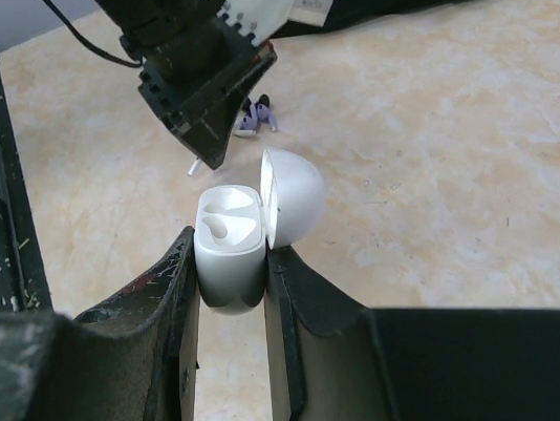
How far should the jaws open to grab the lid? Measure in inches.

0.7

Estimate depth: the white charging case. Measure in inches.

4.9

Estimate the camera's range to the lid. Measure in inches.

4.5

